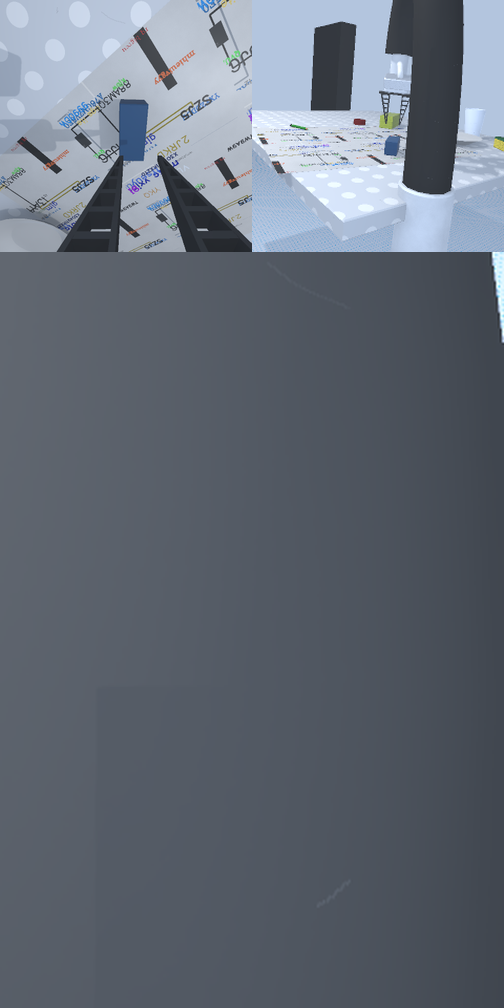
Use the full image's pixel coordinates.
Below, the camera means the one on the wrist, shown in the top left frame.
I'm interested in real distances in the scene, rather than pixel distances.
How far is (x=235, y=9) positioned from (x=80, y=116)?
0.702ft

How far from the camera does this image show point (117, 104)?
0.17 m

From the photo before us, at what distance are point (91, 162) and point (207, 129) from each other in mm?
180

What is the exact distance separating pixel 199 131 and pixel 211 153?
0.04 m

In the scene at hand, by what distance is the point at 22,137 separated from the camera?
0.18 meters

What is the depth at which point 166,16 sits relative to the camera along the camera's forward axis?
133 millimetres

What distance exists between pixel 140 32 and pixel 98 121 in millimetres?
116

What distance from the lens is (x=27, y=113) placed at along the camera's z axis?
0.17 m

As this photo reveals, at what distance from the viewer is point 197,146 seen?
18.6cm

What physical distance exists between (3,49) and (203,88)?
0.798 feet

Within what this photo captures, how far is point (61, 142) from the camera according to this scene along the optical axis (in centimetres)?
18.5

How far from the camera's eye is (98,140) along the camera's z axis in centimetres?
18.4

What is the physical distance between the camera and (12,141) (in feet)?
0.61

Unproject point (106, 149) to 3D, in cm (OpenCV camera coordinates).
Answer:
(-2.9, 3.5, 18.9)

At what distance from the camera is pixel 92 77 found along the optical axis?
6.06 inches

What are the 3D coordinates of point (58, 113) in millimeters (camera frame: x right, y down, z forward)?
(-91, -16, 170)

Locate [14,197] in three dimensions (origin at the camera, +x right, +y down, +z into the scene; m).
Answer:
(-0.196, 0.126, 0.223)

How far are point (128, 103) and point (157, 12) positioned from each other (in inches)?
4.04
